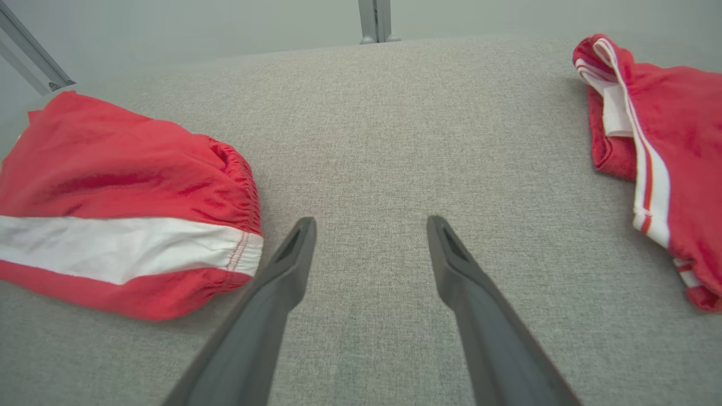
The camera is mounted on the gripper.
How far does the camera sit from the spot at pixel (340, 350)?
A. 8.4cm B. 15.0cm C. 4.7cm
B

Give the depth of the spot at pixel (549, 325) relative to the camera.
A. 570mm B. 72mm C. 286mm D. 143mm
D

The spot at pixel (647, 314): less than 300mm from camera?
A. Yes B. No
A

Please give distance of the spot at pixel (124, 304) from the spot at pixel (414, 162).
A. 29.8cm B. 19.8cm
B

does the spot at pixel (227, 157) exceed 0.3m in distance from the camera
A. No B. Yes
A

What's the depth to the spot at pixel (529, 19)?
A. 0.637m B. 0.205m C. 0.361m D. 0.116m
A

